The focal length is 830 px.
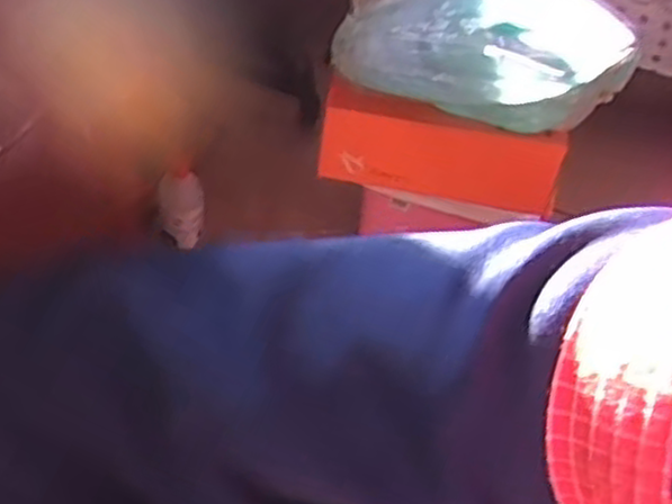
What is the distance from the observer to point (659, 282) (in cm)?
21.0

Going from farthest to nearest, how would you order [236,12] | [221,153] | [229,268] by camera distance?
1. [236,12]
2. [221,153]
3. [229,268]

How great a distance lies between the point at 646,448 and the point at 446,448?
1.92 inches

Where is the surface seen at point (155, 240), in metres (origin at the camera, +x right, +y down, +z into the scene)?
(-0.250, -0.016, 1.143)

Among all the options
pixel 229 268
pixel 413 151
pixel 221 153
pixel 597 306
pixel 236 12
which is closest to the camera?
pixel 597 306

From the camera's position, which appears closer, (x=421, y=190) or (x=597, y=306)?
(x=597, y=306)

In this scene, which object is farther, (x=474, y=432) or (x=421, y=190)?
(x=421, y=190)

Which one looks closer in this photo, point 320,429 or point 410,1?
point 320,429

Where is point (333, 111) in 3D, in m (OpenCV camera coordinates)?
(-0.003, -0.175, 1.041)

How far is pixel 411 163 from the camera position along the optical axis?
1083 millimetres

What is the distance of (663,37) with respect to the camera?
4.772 ft

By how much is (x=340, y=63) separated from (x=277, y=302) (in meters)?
0.835

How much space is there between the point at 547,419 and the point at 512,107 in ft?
2.656

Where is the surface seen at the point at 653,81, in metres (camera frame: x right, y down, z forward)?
(0.503, -0.271, 1.356)

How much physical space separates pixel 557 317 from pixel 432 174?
35.05 inches

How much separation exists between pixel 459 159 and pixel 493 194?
7.4 centimetres

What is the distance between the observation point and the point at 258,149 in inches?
54.50

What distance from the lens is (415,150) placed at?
1064 millimetres

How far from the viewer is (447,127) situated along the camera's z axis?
1031 millimetres

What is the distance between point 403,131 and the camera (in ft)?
3.437

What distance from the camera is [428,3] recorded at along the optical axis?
1.087 m

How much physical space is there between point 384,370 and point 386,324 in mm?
12

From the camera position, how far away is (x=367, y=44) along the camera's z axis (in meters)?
1.075
